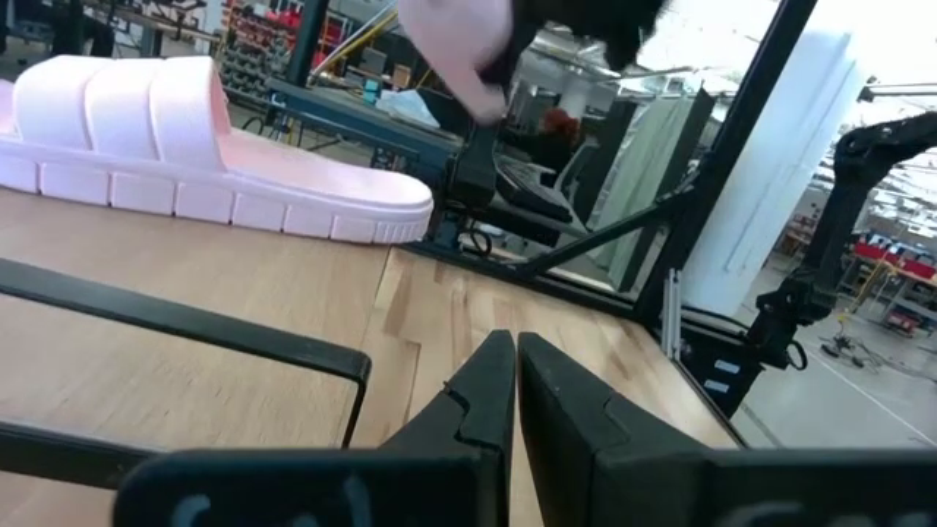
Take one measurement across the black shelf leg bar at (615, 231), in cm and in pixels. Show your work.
Real span ≈ 28.0 cm
Edge pixels: (522, 273), (683, 201)
Apparent span = √((683 - 522)² + (273 - 201)²) = 176 px
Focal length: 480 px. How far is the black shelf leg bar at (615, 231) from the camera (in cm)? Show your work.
Distance = focal length · real span / apparent span = 480 · 28.0 / 176 = 76.4 cm
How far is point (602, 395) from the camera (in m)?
0.07
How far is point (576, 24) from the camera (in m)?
0.41
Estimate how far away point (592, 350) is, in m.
0.63
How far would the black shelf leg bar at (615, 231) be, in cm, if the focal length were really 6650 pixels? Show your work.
Distance = focal length · real span / apparent span = 6650 · 28.0 / 176 = 1058.0 cm
